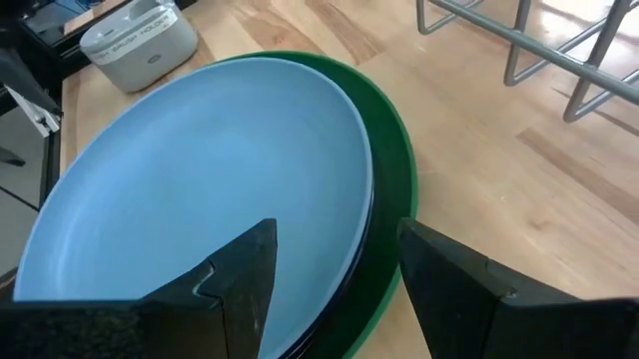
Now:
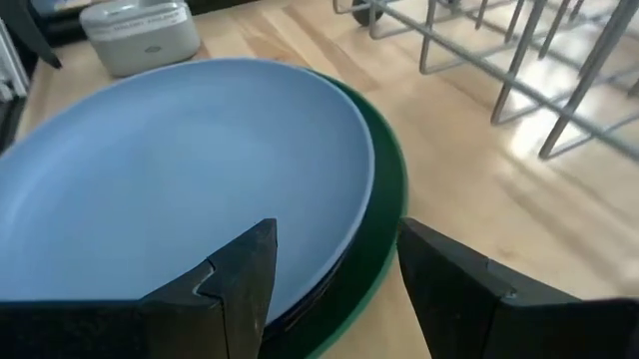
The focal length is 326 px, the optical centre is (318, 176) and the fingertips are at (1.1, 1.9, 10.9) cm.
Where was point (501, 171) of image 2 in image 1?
[529, 127]
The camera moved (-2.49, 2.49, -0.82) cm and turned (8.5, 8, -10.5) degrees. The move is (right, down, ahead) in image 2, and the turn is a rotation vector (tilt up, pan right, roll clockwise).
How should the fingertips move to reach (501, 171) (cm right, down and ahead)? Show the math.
Same point in image 1: (529, 127)
Lens distortion: small
Corrected for the turn = (529, 127) rotated by (-8.5, -8, 10.5) degrees = (470, 210)
Disparity in y = 210 − 171 = 39 px
Pixels from centre = 210 − 176 = 34 px
Depth = (focal length × move down − pixels from centre × move ahead) ÷ disparity = (326 × 2.49 − 34 × (-0.82)) ÷ 39 = (811.74 − (-27.88)) ÷ 39 = 839.62 ÷ 39 = 21.5 cm
Right of the camera = (x − centre x) × depth ÷ focal length = (501 − 318) × 21.5 ÷ 326 = 12.1 cm
Down from the camera = (y − centre y) × depth ÷ focal length = (171 − 176) × 21.5 ÷ 326 = -0.3 cm
From the fingertips = (right, down, depth) − fingertips = (12.1, -0.3, 21.5) − (1.1, 1.9, 10.9) = (11.0, -2.2, 10.6) cm
Would closing now pinch that exact spot? no
